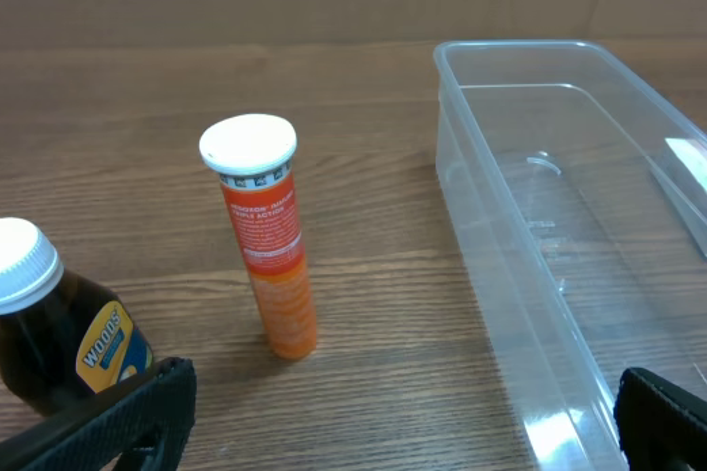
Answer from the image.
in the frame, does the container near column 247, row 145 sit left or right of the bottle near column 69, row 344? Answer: Right.
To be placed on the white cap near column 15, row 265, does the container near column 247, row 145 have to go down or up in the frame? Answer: Down.
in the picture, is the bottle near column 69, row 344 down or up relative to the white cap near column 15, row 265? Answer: Down.
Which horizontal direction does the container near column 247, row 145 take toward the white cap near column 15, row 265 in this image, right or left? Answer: Left.
